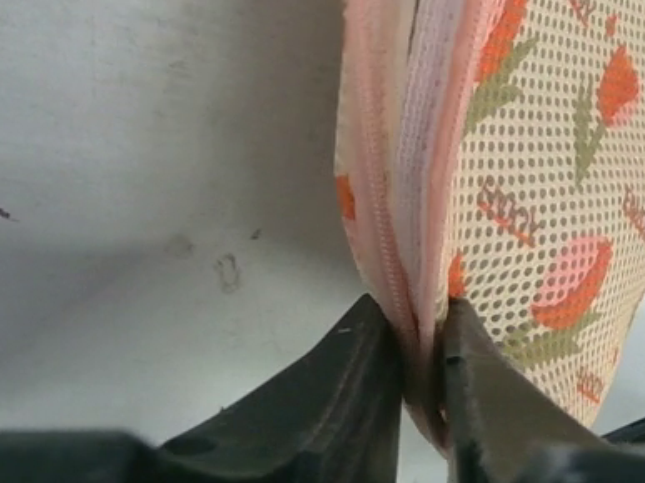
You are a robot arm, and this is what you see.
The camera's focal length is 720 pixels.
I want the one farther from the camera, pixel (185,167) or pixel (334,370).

Pixel (185,167)

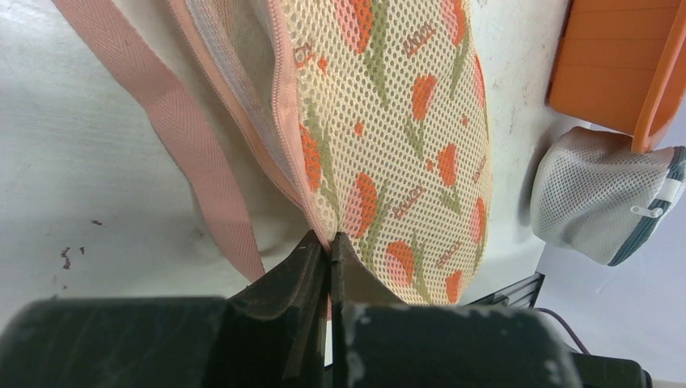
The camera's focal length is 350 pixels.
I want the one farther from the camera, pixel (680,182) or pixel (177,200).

Pixel (680,182)

